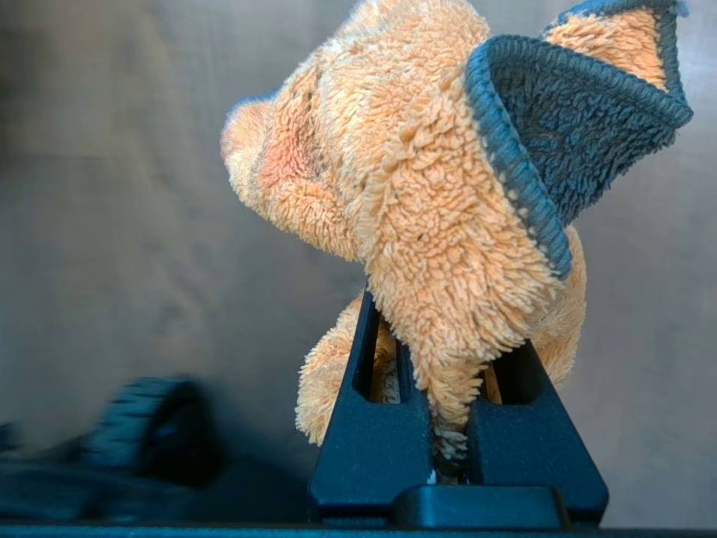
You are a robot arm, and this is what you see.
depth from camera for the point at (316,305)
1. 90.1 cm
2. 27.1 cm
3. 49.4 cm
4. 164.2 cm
3. 49.4 cm
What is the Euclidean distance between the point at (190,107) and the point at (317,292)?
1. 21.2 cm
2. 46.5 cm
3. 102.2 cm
1. 21.2 cm
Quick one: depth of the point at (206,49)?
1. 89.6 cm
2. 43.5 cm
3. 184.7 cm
2. 43.5 cm
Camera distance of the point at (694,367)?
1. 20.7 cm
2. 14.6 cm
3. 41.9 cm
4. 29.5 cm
3. 41.9 cm
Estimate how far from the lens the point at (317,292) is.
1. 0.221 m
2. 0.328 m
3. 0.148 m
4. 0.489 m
4. 0.489 m
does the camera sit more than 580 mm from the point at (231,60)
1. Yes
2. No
2. No
